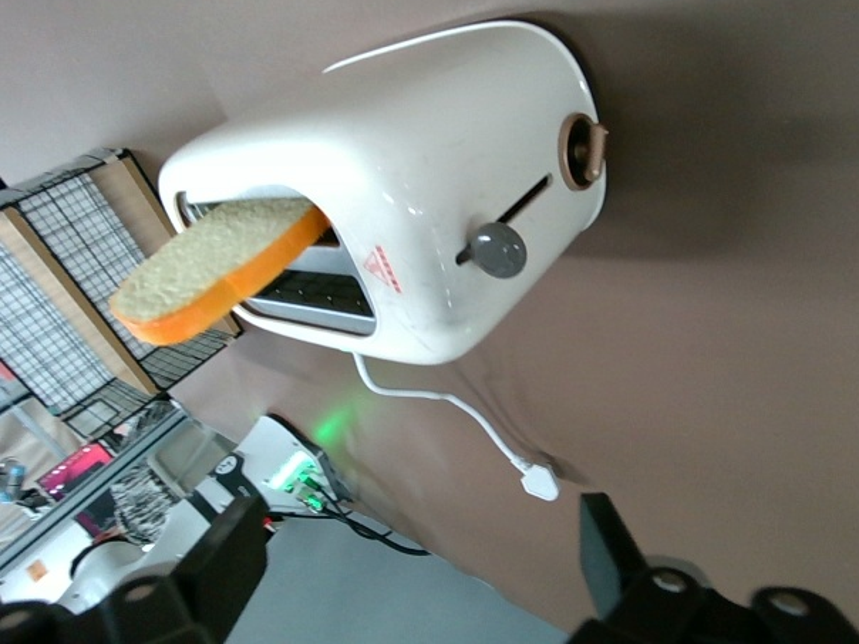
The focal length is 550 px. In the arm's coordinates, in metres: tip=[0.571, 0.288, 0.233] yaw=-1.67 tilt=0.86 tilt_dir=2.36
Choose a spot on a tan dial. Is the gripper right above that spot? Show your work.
Tan dial: at (582, 151)
Where the gripper would land: (701, 154)
Error right in the picture ≈ -0.049 m
Error up in the picture ≈ 0.007 m
Picture right, in the arm's axes = (cos(yaw), sin(yaw)) = (cos(-1.67), sin(-1.67)) = (-0.099, -0.995)
Picture up, in the arm's axes = (-sin(yaw), cos(yaw)) = (0.995, -0.099)
Move = error right × picture right + error up × picture up = -0.049 × (-0.099, -0.995) + 0.007 × (0.995, -0.099) = (0.012, 0.048) m
Target = tip + move = (0.571, 0.288) + (0.012, 0.048) = (0.583, 0.336) m
Length of the move = √(0.012² + 0.048²) = 0.049 m
Lined up (within 0.02 m)? 0.049 ≥ 0.02, so no
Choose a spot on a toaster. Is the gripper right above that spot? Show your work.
Toaster: at (414, 218)
Where the gripper would land: (701, 154)
Error right in the picture ≈ -0.067 m
Error up in the picture ≈ 0.023 m, ignoring height (the point only appears below the landing spot because of the viewpoint)
Picture right, in the arm's axes = (cos(yaw), sin(yaw)) = (cos(-1.67), sin(-1.67)) = (-0.099, -0.995)
Picture up, in the arm's axes = (-sin(yaw), cos(yaw)) = (0.995, -0.099)
Move = error right × picture right + error up × picture up = -0.067 × (-0.099, -0.995) + 0.023 × (0.995, -0.099) = (0.030, 0.064) m
Target = tip + move = (0.571, 0.288) + (0.030, 0.064) = (0.601, 0.352) m
Length of the move = √(0.030² + 0.064²) = 0.071 m
Lined up (within 0.02 m)? 0.071 ≥ 0.02, so no
